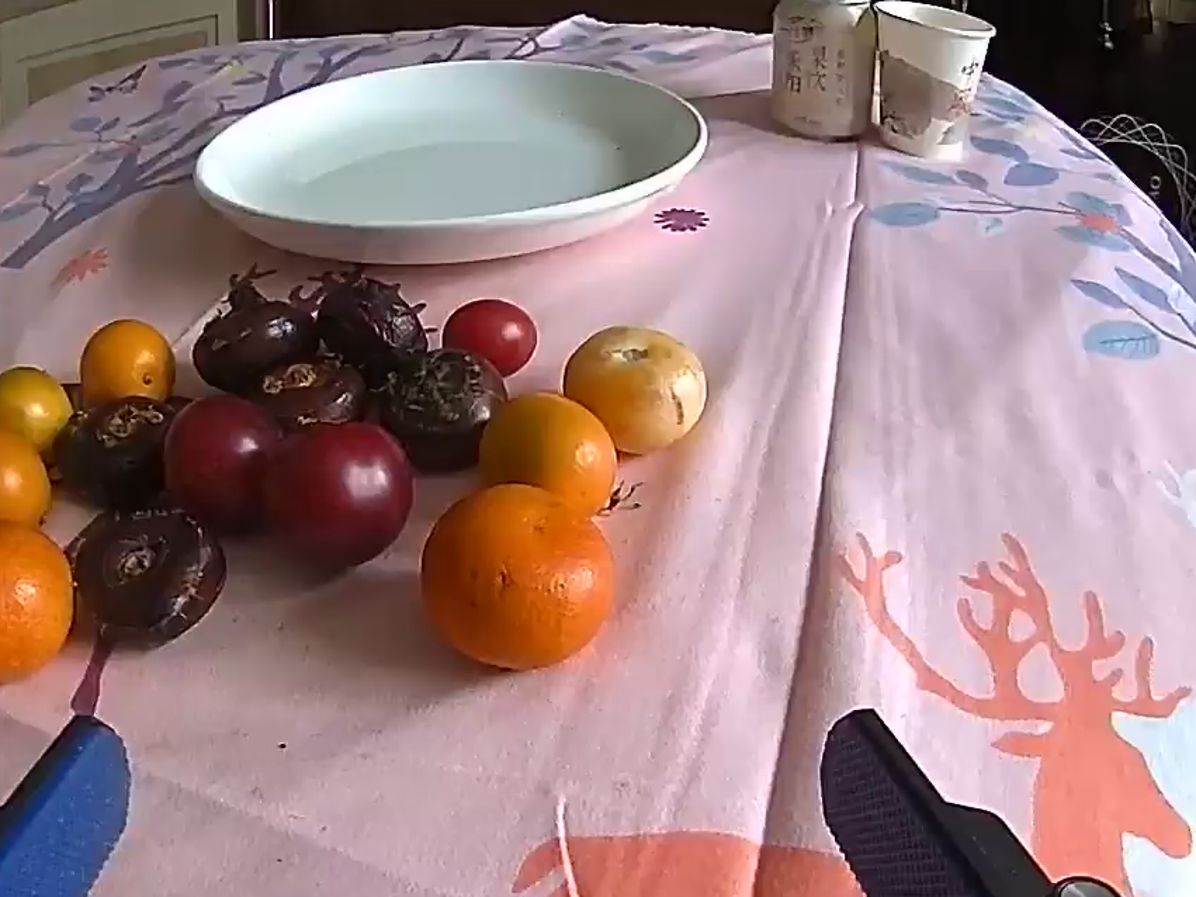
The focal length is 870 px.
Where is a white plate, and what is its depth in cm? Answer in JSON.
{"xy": [461, 158], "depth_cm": 45.4}
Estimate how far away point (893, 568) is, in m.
0.219
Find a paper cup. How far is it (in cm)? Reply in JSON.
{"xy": [931, 49], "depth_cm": 39.1}
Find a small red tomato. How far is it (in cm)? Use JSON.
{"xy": [492, 329], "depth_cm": 29.0}
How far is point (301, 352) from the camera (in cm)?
29.1
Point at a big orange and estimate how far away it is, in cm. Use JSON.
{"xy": [516, 577], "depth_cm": 19.1}
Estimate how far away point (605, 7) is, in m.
1.144
